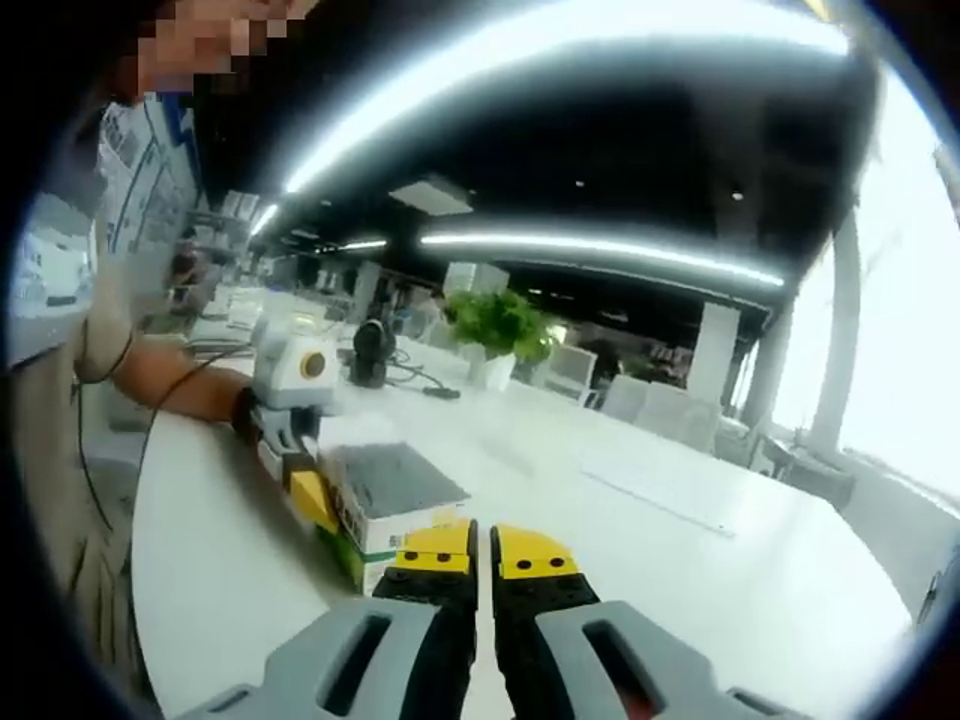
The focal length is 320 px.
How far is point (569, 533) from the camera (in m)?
0.30
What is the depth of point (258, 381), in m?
0.23
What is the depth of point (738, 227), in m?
2.32
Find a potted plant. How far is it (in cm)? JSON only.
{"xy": [498, 321], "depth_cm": 91.2}
